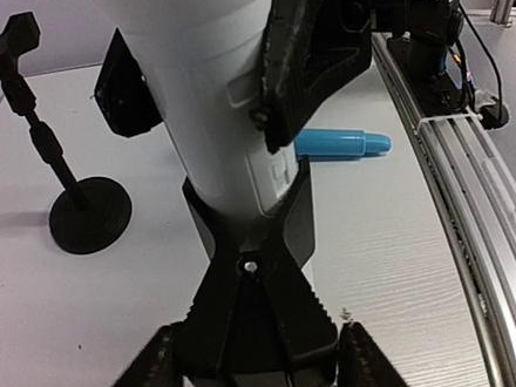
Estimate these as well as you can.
Q: A crop window is centered on the bare clip seen at (2, 46). To re-center it on the white microphone seen at (178, 76), which way should it slide, right or left?
(A) right
(B) left
A: A
Q: With 12 o'clock as straight ahead, which is closer to the direction of the white microphone seen at (178, 76) for a viewer at the camera looking where it looks: 9 o'clock or 3 o'clock?
(A) 9 o'clock
(B) 3 o'clock
A: A
Q: If the only one of the bare clip seen at (2, 46) and the white microphone seen at (178, 76) left unmoved is the one nearest the lens, is the white microphone seen at (178, 76) left unmoved?
(A) yes
(B) no
A: A
Q: Someone says the white microphone seen at (178, 76) is farther from the camera than the bare clip seen at (2, 46). Are they right?
(A) yes
(B) no
A: B
